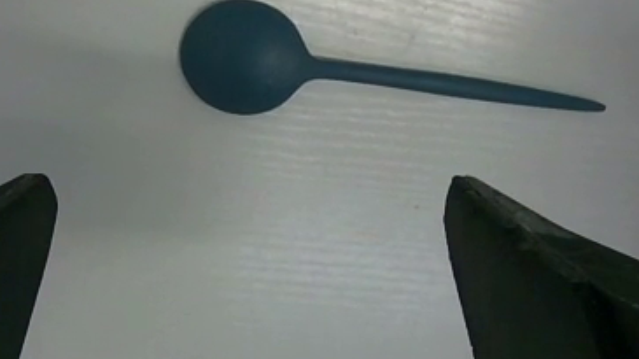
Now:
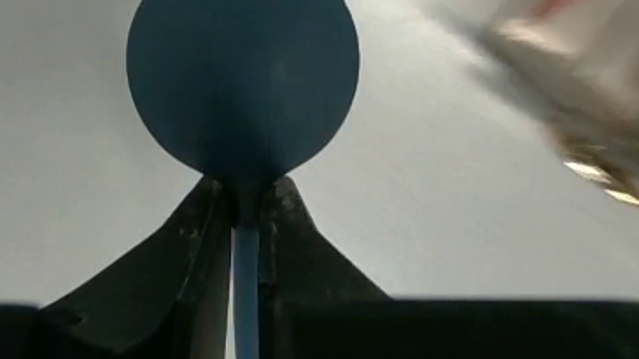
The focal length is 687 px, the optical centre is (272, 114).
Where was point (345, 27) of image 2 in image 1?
moved
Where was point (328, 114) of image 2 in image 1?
moved
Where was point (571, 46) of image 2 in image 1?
out of view
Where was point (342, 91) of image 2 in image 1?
moved
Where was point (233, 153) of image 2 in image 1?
moved
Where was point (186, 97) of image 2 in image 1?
moved
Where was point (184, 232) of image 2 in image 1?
on the gripper
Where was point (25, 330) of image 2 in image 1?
on the gripper
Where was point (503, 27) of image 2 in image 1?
out of view
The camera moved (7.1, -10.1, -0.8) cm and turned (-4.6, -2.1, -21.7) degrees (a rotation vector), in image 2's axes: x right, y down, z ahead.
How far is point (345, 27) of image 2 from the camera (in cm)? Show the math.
Match in image 1: it moved, so can't triangulate
Estimated depth ≈ 12.0 cm
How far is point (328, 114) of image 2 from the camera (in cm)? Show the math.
Match in image 1: it moved, so can't triangulate
Estimated depth ≈ 12.4 cm
